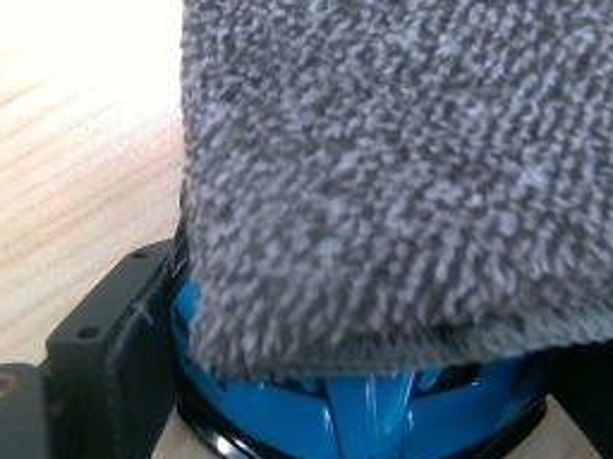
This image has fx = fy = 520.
<question>For my depth test, please say which of the grey terry cloth at <472, 144> and the spot at <29, 357> is the farther object.</question>
<answer>The spot at <29, 357></answer>
<question>What distance is there between the blue toy car at <365, 412> and the spot at <29, 357>? A rough figure will do.</question>
<answer>3 inches</answer>
<question>Find the distance between the spot at <609, 242> and the grey terry cloth at <472, 144>. A rough figure will do.</question>
<answer>1 inch</answer>
<question>I want to know how far the blue toy car at <365, 412> is from the camera. A rough figure will do.</question>
<answer>3 inches</answer>
<question>Identify the one closer to the camera: the spot at <152, 147> or the spot at <487, 115>.</question>
<answer>The spot at <487, 115></answer>
